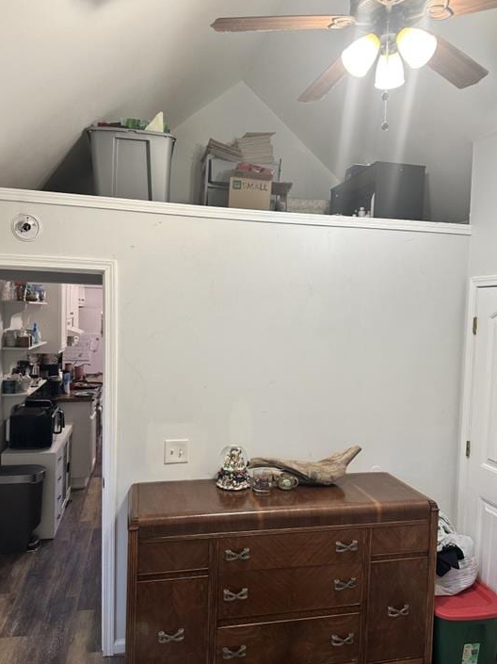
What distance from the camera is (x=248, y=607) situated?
222cm

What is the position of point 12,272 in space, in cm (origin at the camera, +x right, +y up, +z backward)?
(-160, 40, -357)

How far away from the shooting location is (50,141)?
2526 mm

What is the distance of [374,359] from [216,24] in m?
1.84

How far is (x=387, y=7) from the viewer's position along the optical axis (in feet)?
5.05

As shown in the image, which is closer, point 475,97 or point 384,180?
point 475,97

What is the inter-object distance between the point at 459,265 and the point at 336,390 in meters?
1.00

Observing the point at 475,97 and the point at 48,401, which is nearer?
the point at 475,97

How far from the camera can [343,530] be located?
7.57ft

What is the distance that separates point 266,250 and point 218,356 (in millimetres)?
601

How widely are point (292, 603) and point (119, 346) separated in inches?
55.8

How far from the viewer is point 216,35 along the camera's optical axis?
2712 mm

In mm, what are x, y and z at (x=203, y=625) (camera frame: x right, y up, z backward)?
(-190, -1247, -2189)

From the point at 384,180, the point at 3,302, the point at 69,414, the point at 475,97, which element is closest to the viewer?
the point at 475,97

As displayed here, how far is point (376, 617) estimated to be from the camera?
92.8 inches

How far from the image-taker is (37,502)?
12.3 feet

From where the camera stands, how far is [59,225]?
8.05 feet

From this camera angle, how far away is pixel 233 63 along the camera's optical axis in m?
3.15

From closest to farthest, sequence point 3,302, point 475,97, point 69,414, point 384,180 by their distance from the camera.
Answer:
point 475,97, point 384,180, point 3,302, point 69,414

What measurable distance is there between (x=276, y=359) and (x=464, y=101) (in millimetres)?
1578

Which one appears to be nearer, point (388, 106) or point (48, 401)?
point (388, 106)

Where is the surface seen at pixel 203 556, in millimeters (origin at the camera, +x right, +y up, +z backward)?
(-189, -948, -2187)

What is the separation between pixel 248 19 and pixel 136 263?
50.9 inches
